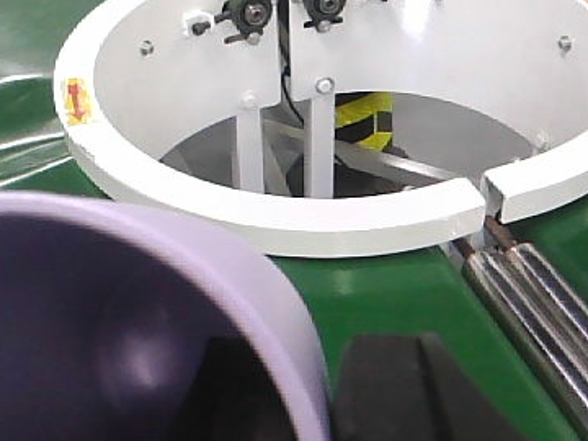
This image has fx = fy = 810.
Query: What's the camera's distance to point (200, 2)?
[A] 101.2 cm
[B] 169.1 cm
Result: A
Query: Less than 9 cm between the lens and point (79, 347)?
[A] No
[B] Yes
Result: A
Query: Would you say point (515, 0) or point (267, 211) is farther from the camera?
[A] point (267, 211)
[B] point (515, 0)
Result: B
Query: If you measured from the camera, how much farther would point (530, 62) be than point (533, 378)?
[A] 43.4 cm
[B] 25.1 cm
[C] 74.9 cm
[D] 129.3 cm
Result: A
